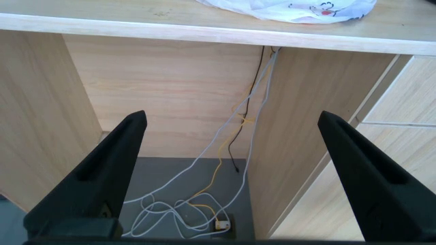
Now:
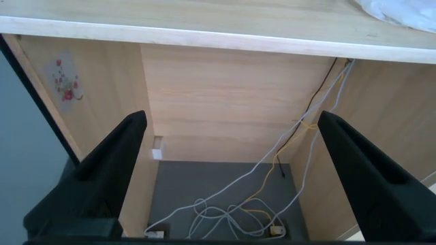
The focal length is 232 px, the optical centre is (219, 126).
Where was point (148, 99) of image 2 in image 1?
[86, 94]
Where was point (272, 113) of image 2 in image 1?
[213, 107]
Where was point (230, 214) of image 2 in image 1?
[176, 208]
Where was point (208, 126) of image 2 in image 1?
[152, 121]
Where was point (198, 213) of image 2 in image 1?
[144, 208]
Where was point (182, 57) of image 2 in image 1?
[108, 51]
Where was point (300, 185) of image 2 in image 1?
[249, 180]
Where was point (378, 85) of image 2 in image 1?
[291, 76]
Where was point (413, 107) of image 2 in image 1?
[309, 97]
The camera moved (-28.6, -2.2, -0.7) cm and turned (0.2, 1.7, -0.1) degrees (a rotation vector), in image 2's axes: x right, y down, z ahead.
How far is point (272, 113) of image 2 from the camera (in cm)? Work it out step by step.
In image 1: (213, 107)
Lens distortion: small
Corrected for the turn = (213, 107) rotated by (-0.2, -1.7, 0.1) degrees = (206, 108)
Shift in x = 206 − 272 = -66 px
Pixels from centre = 206 − 219 = -13 px
Depth = (focal length × move right − pixels from centre × move ahead) ÷ shift = (232 × (-28.6) − (-13) × (-0.7)) ÷ (-66) = (-6635.2 − 9.1) ÷ (-66) = -6644.3 ÷ (-66) = 100.7 cm
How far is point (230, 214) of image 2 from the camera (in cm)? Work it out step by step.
In image 1: (176, 208)
Lens distortion: small
Corrected for the turn = (176, 208) rotated by (-0.2, -1.7, 0.1) degrees = (169, 209)
Shift in x = 169 − 230 = -61 px
Pixels from centre = 169 − 219 = -50 px
Depth = (focal length × move right − pixels from centre × move ahead) ÷ shift = (232 × (-28.6) − (-50) × (-0.7)) ÷ (-61) = (-6635.2 − 35) ÷ (-61) = -6670.2 ÷ (-61) = 109.3 cm
